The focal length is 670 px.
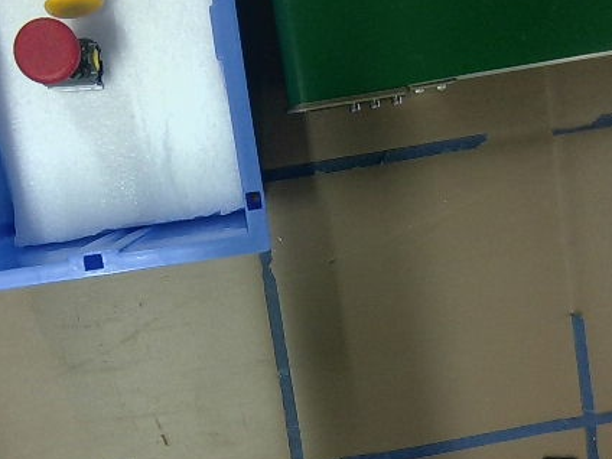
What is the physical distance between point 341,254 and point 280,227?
0.172 feet

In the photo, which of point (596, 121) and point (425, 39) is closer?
point (425, 39)

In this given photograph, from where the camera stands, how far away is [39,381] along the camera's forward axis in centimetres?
51.5

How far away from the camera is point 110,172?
1.548 ft

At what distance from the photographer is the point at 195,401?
0.526 m

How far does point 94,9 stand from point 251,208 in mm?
190

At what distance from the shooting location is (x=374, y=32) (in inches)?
17.34

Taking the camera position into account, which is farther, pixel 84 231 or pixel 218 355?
pixel 218 355

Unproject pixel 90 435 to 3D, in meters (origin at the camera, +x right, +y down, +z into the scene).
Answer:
(-0.171, 0.163, 0.522)

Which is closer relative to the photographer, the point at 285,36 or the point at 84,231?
the point at 285,36

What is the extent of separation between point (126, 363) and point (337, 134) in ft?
0.795

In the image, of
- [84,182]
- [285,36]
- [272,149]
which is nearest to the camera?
[285,36]

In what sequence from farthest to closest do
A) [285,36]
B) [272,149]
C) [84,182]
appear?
[272,149] > [84,182] > [285,36]

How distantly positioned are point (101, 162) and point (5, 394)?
0.204 metres

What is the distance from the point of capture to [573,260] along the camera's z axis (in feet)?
1.775

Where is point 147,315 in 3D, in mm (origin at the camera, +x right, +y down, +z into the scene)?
(-123, 67, 518)

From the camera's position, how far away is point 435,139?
1.719ft

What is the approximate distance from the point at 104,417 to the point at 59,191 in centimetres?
18.5

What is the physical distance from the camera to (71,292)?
0.511 metres

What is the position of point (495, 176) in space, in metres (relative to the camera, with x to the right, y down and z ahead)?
(0.148, -0.041, 0.530)

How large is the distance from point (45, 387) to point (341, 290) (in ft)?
0.802

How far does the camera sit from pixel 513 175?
0.531m

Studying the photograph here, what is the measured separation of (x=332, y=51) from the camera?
0.439m
